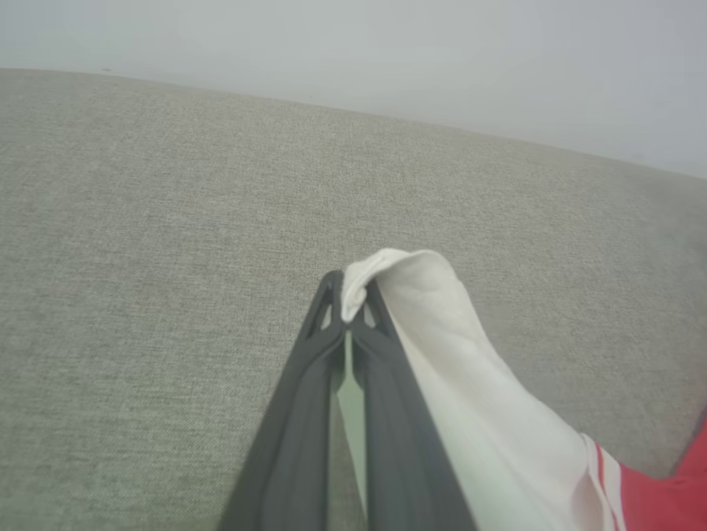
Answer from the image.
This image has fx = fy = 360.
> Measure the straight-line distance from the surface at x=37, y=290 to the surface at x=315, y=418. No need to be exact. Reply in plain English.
The real-world distance between the surface at x=37, y=290 and the surface at x=315, y=418 is approximately 17 centimeters.
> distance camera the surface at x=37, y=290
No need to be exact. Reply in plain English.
The surface at x=37, y=290 appears at a camera distance of 17 centimeters.
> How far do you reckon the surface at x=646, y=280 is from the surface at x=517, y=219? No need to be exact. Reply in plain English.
The estimated distance from the surface at x=517, y=219 to the surface at x=646, y=280 is 10 centimeters.
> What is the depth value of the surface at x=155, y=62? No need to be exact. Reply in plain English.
The camera sees the surface at x=155, y=62 at a depth of 46 centimeters.
